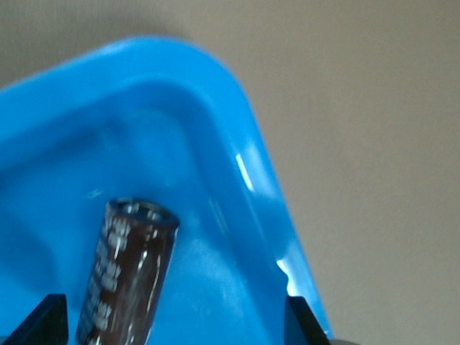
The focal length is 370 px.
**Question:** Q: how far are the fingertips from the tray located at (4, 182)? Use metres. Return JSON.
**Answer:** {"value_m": 0.092}

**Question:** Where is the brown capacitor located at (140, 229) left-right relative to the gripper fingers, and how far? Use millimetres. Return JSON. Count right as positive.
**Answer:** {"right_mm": -11}

